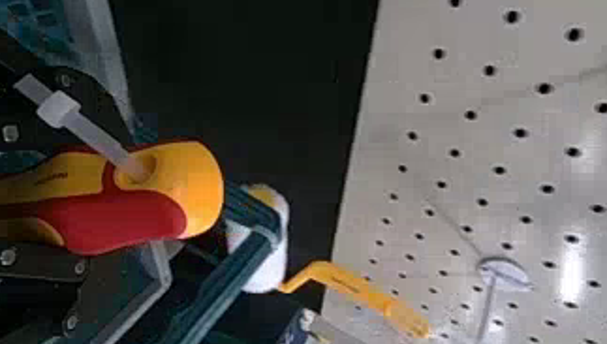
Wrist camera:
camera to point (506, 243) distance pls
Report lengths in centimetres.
28 cm.
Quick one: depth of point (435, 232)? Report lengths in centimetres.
30 cm.
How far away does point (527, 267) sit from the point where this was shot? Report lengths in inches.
11 in.
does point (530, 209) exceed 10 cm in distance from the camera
Yes.
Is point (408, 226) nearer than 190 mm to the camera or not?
No.
